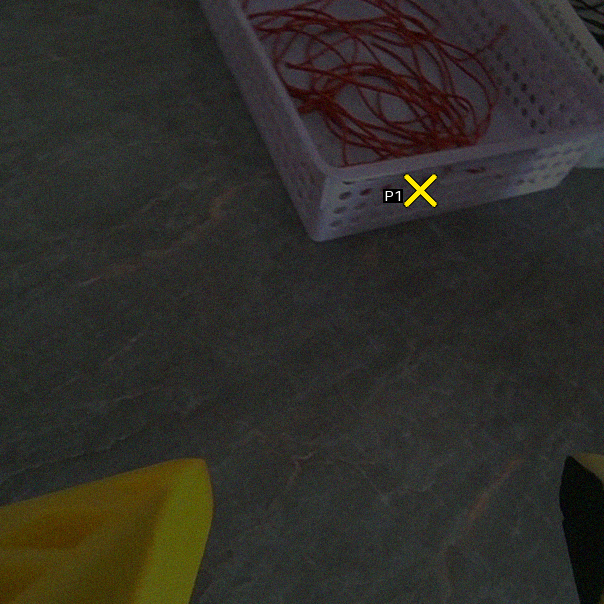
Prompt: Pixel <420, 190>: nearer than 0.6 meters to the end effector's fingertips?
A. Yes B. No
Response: A

